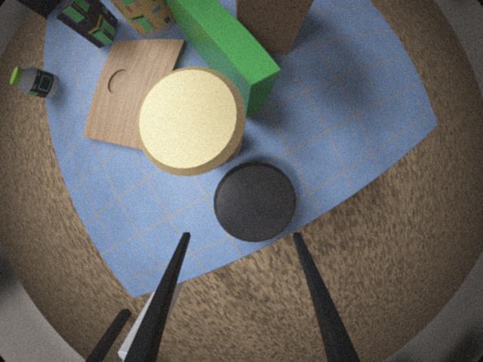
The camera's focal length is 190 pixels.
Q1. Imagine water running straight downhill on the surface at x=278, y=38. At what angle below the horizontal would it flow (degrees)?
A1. 90

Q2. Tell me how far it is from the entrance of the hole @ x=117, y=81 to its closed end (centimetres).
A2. 0.4

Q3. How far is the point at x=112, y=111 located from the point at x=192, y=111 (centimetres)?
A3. 19.5

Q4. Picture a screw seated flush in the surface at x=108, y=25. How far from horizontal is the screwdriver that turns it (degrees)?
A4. 0

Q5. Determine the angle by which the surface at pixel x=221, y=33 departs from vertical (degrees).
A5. 90

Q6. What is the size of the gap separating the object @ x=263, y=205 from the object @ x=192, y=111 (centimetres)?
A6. 0.7

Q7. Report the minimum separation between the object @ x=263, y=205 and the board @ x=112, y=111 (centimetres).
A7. 9.1

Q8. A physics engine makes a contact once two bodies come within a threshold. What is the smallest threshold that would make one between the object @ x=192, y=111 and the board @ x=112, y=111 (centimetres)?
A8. 5.0

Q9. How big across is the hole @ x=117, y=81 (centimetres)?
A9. 3.6

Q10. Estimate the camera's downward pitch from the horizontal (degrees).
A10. 83

